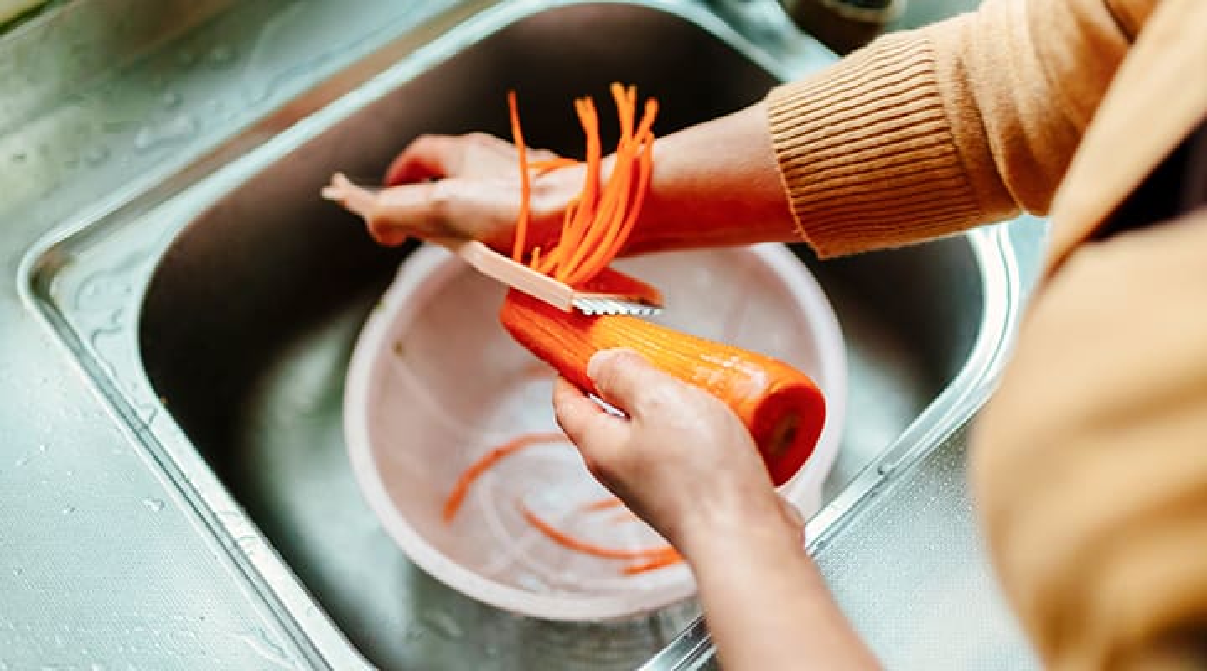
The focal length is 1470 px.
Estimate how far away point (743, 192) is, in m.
0.645
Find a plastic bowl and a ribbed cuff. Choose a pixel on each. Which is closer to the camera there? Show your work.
Plastic bowl: pixel (505, 396), depth ~ 81.9 cm
Ribbed cuff: pixel (872, 151), depth ~ 60.3 cm
Comparison: 60.3 < 81.9
Answer: ribbed cuff
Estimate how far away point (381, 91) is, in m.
0.771
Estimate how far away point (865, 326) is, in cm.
83.1
